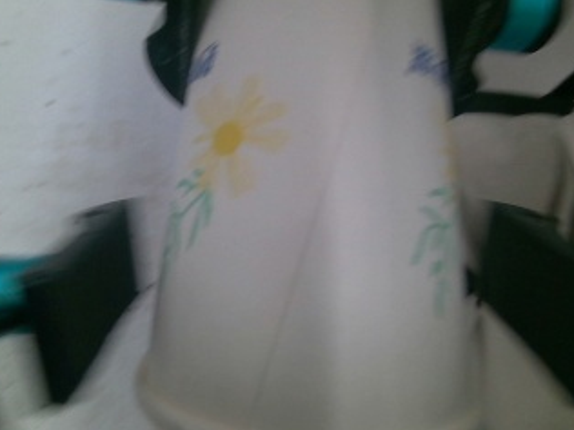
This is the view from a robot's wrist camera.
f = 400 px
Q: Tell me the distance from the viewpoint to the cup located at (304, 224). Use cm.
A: around 5.4 cm
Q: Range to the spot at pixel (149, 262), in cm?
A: around 19.4 cm
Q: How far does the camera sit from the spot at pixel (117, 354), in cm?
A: around 18.1 cm
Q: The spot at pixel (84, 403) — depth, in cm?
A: around 17.4 cm
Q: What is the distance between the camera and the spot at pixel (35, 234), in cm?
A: around 18.8 cm
